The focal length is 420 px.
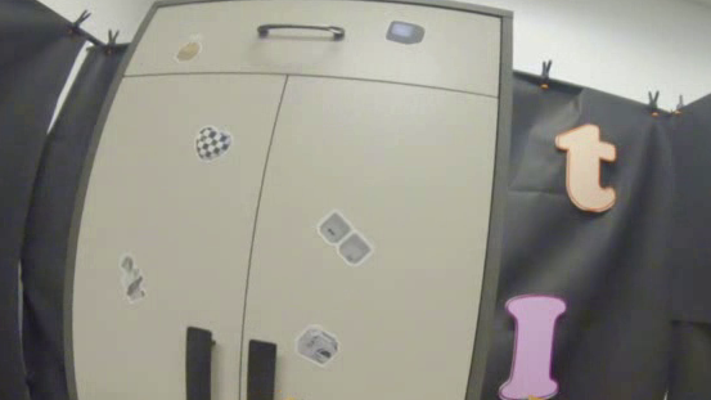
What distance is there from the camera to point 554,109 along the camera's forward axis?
43.07 inches

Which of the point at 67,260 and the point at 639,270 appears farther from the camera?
the point at 639,270

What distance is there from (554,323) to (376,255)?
739 mm

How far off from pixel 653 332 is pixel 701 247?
12.19 inches

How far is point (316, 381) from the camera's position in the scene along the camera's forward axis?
41.0 cm

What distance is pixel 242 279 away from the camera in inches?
17.39

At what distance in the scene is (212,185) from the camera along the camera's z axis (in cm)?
47.1

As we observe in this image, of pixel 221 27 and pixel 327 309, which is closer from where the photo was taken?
pixel 327 309

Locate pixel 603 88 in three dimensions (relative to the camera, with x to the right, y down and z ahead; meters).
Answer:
(0.805, -0.454, 1.152)

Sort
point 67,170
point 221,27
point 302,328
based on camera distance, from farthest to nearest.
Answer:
point 67,170 > point 221,27 > point 302,328

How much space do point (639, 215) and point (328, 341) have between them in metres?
1.027

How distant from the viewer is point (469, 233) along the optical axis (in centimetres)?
43.5

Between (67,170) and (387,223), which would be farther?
(67,170)

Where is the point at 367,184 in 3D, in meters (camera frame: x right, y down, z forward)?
(0.013, -0.020, 0.458)

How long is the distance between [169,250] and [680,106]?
144.8 cm

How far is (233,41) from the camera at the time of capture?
0.528 meters

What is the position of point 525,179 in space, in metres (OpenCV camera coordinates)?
(0.445, -0.070, 1.022)

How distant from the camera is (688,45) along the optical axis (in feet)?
4.179

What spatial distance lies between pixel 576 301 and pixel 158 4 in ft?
3.900

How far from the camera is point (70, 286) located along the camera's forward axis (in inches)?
17.56

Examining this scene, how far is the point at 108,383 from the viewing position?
1.366 feet

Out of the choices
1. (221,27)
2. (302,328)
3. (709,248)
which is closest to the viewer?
(302,328)

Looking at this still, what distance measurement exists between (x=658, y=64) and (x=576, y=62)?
436mm
